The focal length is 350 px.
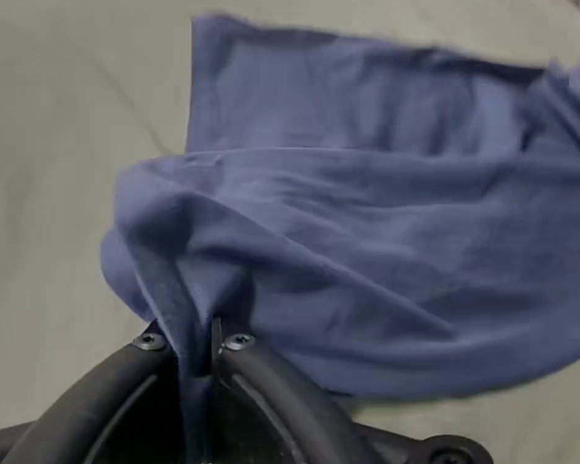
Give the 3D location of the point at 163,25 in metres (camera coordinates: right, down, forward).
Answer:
(-0.114, -0.197, 0.279)

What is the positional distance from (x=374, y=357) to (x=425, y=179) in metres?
0.113

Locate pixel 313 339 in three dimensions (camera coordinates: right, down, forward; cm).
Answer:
(1.2, 4.8, 15.6)

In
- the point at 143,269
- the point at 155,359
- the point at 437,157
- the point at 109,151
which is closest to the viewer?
the point at 155,359

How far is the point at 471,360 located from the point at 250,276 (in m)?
0.127

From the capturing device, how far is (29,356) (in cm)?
12.7

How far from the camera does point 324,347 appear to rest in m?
0.157

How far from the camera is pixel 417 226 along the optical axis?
19.7cm

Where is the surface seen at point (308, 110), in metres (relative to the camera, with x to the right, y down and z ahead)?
(0.014, -0.080, 0.228)

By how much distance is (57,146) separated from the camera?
0.610ft

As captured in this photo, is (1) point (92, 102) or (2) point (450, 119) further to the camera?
(2) point (450, 119)

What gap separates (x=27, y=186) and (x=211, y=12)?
257 mm

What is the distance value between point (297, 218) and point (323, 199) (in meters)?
0.026

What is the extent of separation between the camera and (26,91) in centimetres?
20.5

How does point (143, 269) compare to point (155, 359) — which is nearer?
point (155, 359)

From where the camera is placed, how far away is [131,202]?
0.136 m

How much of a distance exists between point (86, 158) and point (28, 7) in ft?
0.971

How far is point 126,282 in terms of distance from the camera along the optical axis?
0.479ft

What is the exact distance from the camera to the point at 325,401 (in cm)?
8.7

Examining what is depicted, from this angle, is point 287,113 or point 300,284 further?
point 287,113

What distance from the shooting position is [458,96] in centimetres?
26.6

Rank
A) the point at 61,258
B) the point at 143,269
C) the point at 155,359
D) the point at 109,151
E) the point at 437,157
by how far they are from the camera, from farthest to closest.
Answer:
the point at 437,157 > the point at 109,151 > the point at 61,258 > the point at 143,269 > the point at 155,359

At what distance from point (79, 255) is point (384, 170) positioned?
0.176m
